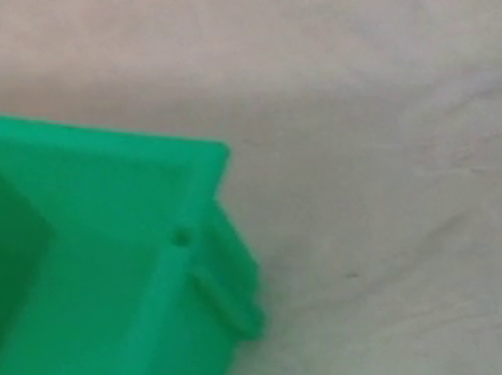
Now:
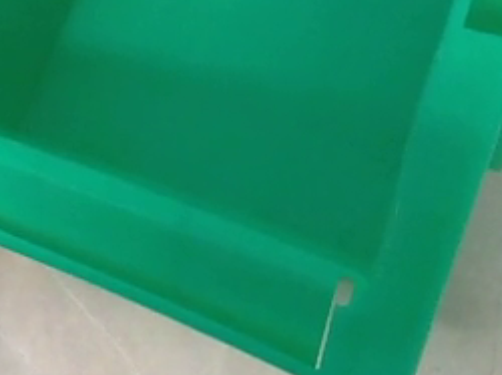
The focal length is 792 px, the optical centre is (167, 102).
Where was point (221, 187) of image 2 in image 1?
out of view
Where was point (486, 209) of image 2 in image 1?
out of view
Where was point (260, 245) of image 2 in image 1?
out of view
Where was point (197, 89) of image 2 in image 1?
out of view
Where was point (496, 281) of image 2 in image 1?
out of view
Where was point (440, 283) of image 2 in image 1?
out of view
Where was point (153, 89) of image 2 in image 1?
out of view
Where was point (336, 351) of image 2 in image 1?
out of view
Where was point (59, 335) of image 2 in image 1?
out of view
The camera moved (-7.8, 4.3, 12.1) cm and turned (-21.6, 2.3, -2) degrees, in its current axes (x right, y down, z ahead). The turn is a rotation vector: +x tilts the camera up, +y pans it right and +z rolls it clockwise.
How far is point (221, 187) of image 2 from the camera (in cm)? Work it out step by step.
Same point in image 1: out of view, so can't triangulate
Estimated depth: about 18.4 cm
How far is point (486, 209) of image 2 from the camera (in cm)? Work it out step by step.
Same point in image 1: out of view, so can't triangulate
Estimated depth: about 16.7 cm
